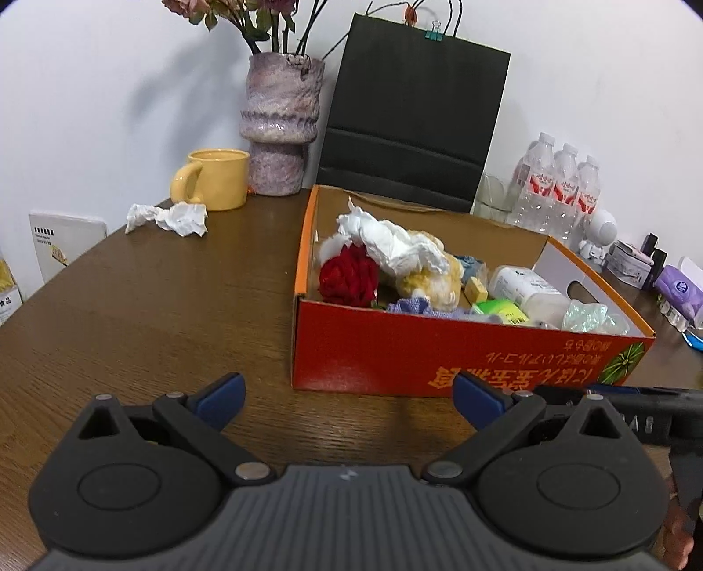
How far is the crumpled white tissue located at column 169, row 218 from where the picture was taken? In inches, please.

14.2 in.

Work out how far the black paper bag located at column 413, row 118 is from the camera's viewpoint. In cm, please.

44.9 cm.

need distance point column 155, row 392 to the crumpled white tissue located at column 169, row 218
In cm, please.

26.4 cm.

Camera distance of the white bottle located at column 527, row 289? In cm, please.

30.1 cm.

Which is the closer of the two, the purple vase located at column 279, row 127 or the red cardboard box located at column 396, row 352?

The red cardboard box.

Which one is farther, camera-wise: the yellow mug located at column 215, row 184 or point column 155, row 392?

The yellow mug located at column 215, row 184.

